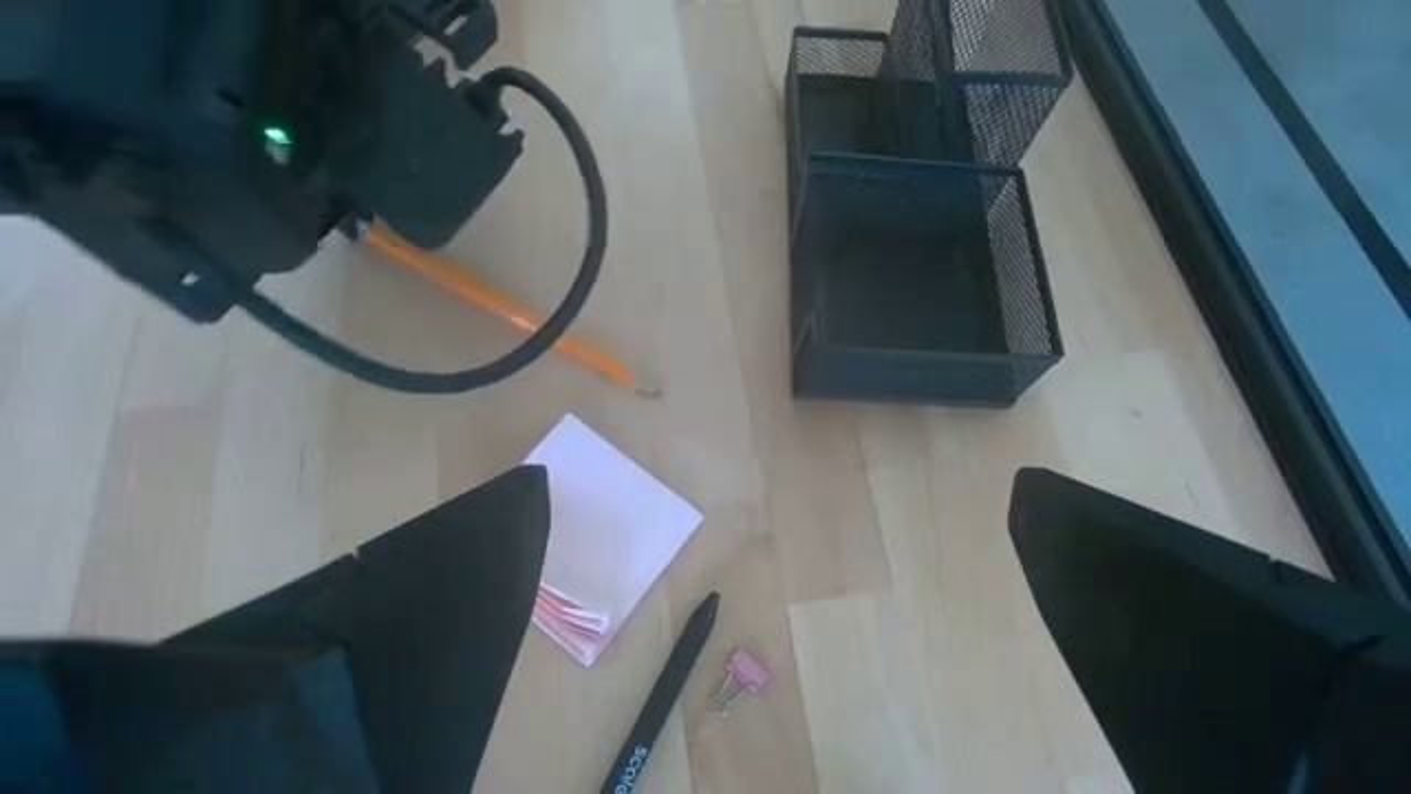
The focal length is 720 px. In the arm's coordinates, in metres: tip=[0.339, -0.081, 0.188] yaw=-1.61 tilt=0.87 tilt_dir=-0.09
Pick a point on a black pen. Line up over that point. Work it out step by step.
Black pen: at (673, 671)
Where the gripper would land: (700, 683)
Gap right in the picture ≈ -0.011 m
Gap up in the picture ≈ 0.004 m
Picture right, in the arm's axes = (cos(yaw), sin(yaw)) = (cos(-1.61), sin(-1.61)) = (-0.039, -0.999)
Picture up, in the arm's axes = (-sin(yaw), cos(yaw)) = (0.999, -0.039)
Move = gap right * picture right + gap up * picture up = -0.011 * (-0.039, -0.999) + 0.004 * (0.999, -0.039) = (0.004, 0.011) m
Target = tip + move = (0.339, -0.081) + (0.004, 0.011) = (0.343, -0.070) m
Length of the move = sqrt(0.004^2 + 0.011^2) = 0.012 m
Lined up before the move (within 0.02 m)? 0.012 < 0.02, so yes
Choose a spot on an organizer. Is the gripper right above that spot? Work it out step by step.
Organizer: at (927, 245)
Where the gripper would land: (700, 683)
Gap right in the picture ≈ 0.117 m
Gap up in the picture ≈ 0.213 m
Picture right, in the arm's axes = (cos(yaw), sin(yaw)) = (cos(-1.61), sin(-1.61)) = (-0.039, -0.999)
Picture up, in the arm's axes = (-sin(yaw), cos(yaw)) = (0.999, -0.039)
Move = gap right * picture right + gap up * picture up = 0.117 * (-0.039, -0.999) + 0.213 * (0.999, -0.039) = (0.208, -0.125) m
Target = tip + move = (0.339, -0.081) + (0.208, -0.125) = (0.547, -0.206) m
Length of the move = sqrt(0.208^2 + (-0.125)^2) = 0.243 m
Lined up (within 0.02 m)? 0.243 >= 0.02, so no
